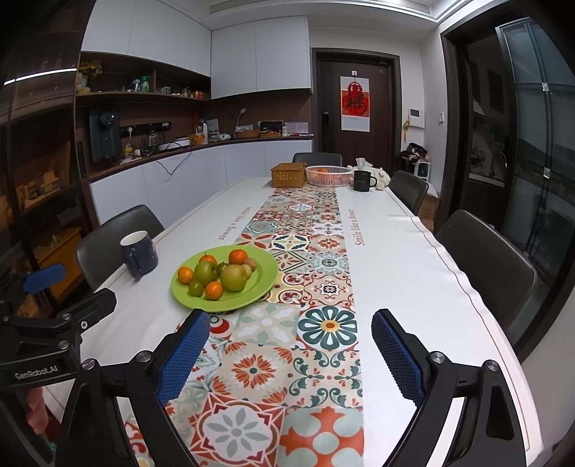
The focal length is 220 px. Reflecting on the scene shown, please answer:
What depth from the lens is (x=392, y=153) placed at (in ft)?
7.066

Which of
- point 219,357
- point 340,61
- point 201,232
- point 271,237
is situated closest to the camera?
point 219,357

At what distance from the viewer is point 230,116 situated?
211.4 centimetres

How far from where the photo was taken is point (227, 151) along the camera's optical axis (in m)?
2.049

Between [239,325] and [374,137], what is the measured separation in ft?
8.368

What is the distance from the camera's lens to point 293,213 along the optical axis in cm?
75.2

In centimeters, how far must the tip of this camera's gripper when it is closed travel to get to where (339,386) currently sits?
18.2

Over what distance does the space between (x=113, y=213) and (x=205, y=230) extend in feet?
2.246

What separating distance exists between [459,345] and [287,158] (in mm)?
2072

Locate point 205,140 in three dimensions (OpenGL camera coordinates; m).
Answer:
(-0.789, 0.980, -1.760)

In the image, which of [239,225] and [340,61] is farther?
[340,61]

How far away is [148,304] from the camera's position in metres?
0.361

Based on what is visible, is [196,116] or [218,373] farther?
[196,116]

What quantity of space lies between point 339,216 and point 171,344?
27.44 inches

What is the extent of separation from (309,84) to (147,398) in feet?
7.312

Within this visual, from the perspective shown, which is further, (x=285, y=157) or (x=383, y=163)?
(x=383, y=163)

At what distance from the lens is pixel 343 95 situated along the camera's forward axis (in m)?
2.017

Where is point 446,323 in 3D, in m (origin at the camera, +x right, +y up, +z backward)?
(0.270, -0.132, -0.299)

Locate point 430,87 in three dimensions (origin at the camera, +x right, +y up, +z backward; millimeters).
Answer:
(1435, 1647, -1487)

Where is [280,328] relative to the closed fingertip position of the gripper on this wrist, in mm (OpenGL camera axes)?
(-17, -88, -195)

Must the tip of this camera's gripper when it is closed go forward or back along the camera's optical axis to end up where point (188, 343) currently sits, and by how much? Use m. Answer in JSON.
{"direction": "back", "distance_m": 0.042}

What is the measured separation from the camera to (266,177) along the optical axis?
1333mm

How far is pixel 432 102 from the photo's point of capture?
153.0 cm

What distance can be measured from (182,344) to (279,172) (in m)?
1.057

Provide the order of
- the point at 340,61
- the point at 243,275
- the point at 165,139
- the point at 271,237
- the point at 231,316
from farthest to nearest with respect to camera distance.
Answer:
the point at 340,61, the point at 165,139, the point at 271,237, the point at 243,275, the point at 231,316

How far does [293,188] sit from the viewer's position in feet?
3.495

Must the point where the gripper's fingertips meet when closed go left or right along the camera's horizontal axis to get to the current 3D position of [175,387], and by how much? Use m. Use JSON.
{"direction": "left", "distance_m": 0.049}
